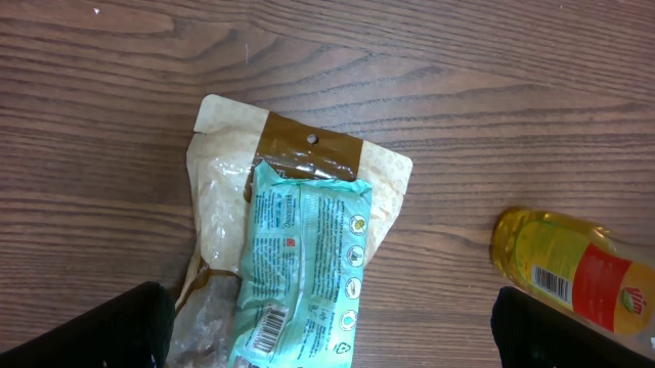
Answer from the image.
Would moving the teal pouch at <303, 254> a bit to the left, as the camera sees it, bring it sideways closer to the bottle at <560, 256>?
no
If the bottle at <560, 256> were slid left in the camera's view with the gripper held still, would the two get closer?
yes
